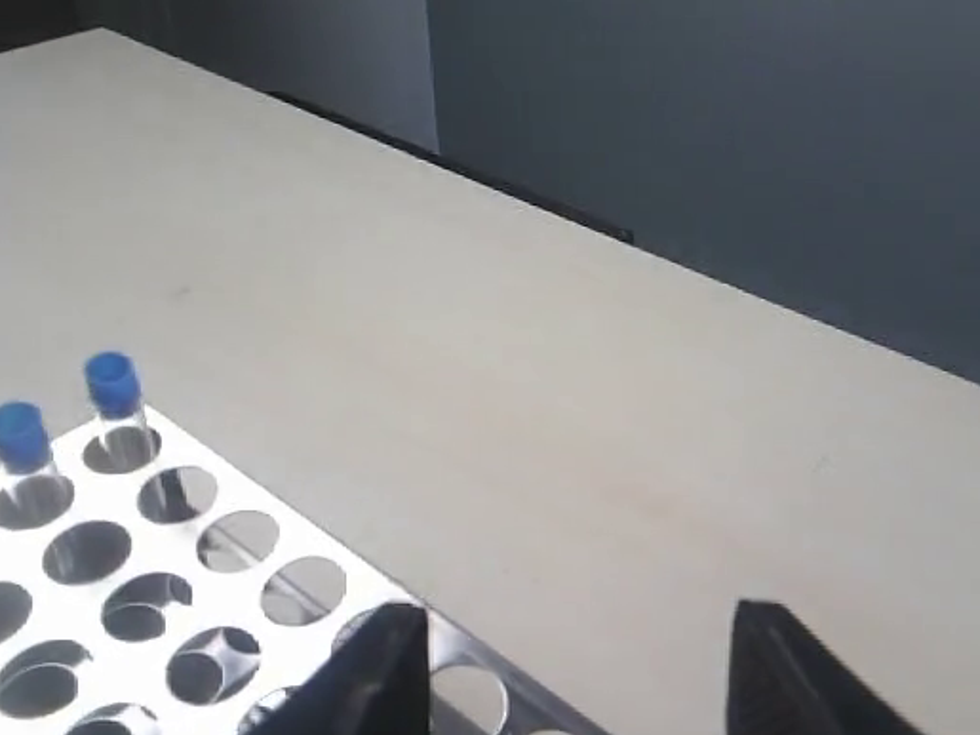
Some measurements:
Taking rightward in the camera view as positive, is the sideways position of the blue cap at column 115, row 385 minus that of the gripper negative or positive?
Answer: Negative
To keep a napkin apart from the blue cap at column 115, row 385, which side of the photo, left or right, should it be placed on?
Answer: Right
